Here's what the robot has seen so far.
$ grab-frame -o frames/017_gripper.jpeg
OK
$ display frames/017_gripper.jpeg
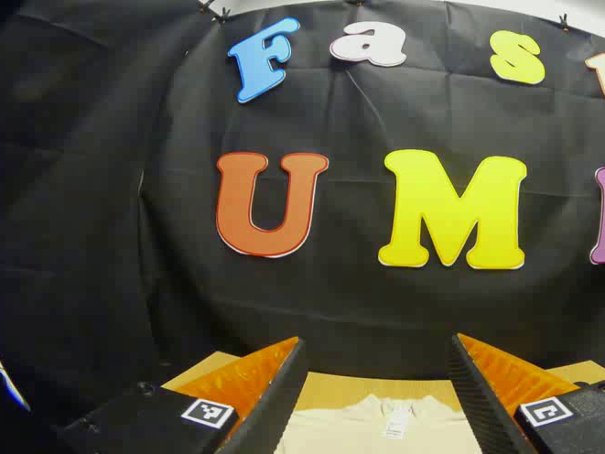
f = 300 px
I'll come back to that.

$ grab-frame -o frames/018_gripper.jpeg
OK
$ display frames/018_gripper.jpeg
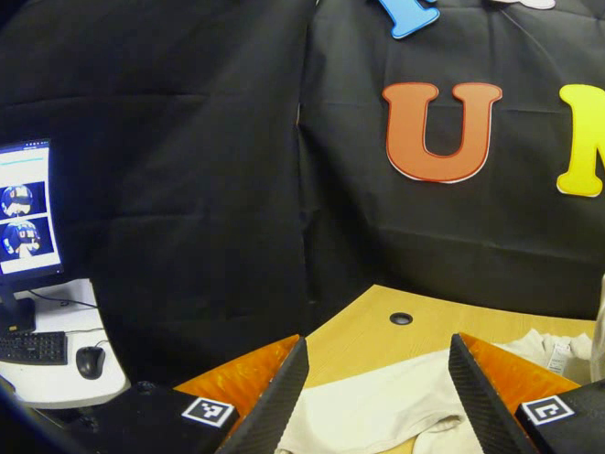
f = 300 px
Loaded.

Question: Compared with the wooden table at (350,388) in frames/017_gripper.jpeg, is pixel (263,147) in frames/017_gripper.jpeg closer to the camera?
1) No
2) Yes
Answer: 1)

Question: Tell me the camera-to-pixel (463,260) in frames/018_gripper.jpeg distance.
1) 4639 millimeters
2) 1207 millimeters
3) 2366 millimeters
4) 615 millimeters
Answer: 4)

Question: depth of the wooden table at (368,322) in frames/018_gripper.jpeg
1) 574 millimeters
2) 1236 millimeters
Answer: 1)

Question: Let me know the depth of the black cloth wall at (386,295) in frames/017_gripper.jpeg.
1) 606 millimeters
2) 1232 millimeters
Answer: 1)

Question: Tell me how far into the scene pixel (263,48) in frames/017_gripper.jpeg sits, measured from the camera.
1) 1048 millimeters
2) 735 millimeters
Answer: 2)

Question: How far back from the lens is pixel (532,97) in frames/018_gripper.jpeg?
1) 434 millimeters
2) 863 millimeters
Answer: 1)

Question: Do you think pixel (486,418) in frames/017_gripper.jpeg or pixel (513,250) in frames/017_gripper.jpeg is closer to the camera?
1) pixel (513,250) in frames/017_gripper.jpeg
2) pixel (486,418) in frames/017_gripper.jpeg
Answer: 2)

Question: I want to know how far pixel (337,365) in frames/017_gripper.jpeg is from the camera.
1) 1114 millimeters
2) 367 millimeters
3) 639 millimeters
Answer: 3)

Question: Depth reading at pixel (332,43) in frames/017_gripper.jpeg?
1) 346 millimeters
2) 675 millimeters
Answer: 2)

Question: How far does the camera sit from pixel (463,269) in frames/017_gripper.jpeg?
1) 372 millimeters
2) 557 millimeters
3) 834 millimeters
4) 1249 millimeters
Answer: 2)

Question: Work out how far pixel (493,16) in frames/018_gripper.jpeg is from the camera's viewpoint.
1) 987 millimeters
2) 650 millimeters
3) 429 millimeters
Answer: 3)

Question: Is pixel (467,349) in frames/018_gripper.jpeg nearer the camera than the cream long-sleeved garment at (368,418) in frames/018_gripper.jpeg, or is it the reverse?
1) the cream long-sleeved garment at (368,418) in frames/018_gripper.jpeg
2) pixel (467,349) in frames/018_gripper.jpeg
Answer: 2)

